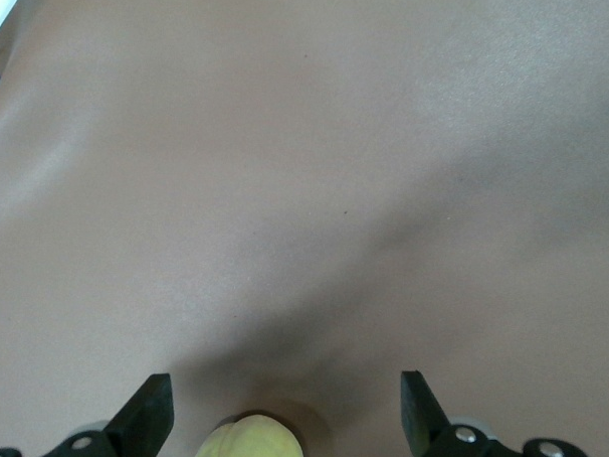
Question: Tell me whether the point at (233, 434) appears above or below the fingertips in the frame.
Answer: Below

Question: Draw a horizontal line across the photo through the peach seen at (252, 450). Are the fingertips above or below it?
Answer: Above

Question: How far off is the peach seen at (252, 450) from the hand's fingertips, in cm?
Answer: Roughly 13.1 cm

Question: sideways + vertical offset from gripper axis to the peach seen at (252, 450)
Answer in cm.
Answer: Left 2.9 cm; down 9.4 cm

